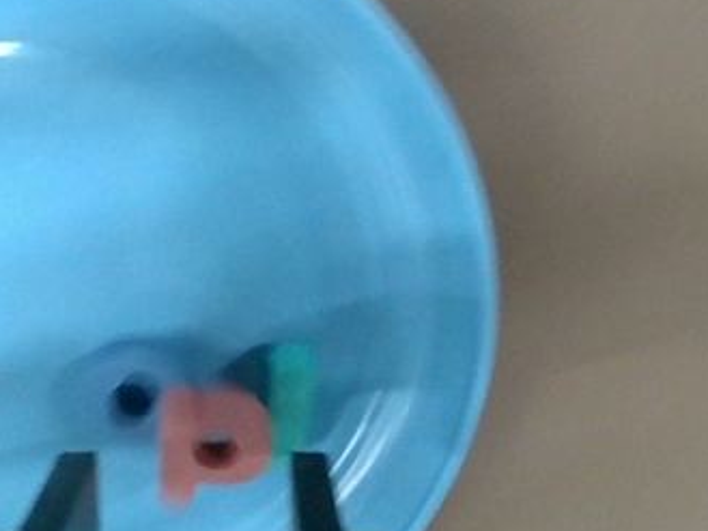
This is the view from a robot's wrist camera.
Prompt: So how far away from us is point (199, 450) in this picture? Roughly is fine.
Response: 0.18m

Prompt: Distance of point (166, 183) from the lens? Roughly is fine.
Response: 0.18m

Prompt: How far is point (364, 312) located from point (33, 82)? Roughly is fine.
Response: 0.09m

Prompt: farther from camera: point (364, 312) or point (33, 82)?
Response: Point (364, 312)

Prompt: Please tell me the depth of point (162, 226) as seen from the camera. Roughly is fine.
Response: 0.18m

Prompt: What distance is point (422, 280) from the camera at? Roughly is fine.
Response: 0.18m

